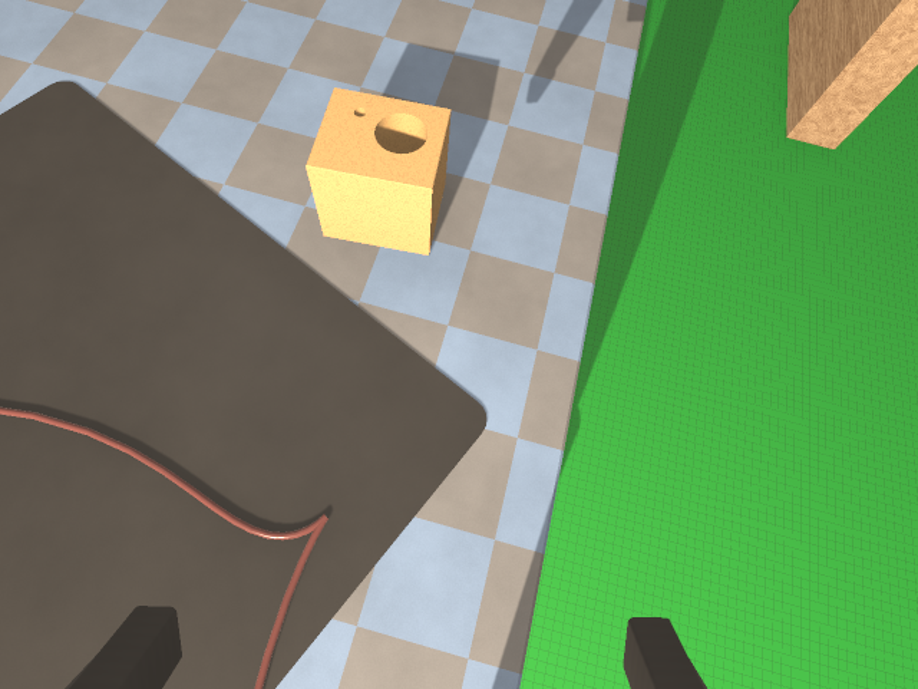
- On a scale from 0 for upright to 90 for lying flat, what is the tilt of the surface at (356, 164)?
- roughly 90°
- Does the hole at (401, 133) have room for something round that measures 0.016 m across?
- yep
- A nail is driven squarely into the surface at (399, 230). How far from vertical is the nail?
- roughly 90°
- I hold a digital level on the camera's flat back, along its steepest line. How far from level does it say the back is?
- roughly 24°
